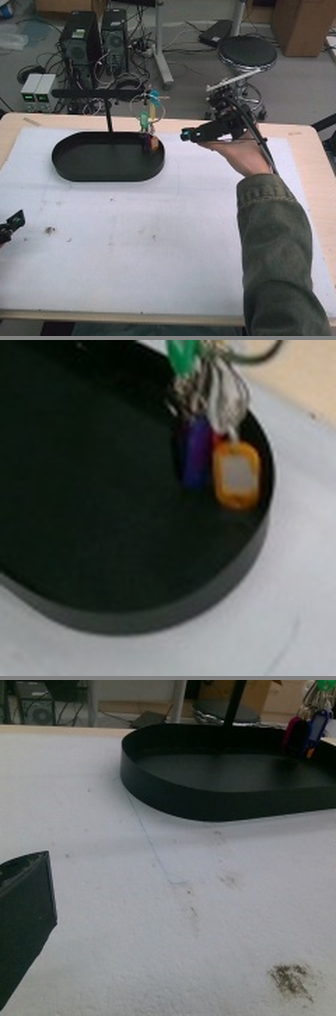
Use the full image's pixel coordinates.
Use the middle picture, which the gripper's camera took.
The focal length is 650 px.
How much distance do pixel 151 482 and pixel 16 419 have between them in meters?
0.096

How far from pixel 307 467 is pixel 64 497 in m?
0.136

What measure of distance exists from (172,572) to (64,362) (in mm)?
165

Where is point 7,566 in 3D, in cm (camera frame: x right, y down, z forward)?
(-8.4, 3.1, 34.3)

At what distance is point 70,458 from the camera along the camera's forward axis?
0.378 m

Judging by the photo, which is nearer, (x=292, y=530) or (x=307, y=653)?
(x=307, y=653)

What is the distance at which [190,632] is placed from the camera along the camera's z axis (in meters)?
0.317

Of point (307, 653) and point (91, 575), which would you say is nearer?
point (307, 653)

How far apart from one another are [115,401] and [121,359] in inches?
1.01

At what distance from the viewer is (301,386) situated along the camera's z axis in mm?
419

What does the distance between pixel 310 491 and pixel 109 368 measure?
0.146 m

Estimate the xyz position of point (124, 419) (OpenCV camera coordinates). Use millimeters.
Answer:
(-25, -52, 390)

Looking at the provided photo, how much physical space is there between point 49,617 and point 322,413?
208mm

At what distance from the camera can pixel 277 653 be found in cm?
30.8

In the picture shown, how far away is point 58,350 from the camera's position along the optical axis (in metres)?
0.424

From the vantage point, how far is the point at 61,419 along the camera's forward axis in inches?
15.51

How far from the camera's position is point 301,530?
34.3 centimetres

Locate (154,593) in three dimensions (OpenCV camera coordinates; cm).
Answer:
(-0.7, 4.3, 32.7)

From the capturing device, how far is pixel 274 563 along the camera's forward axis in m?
0.334

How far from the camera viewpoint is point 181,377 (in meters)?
0.310
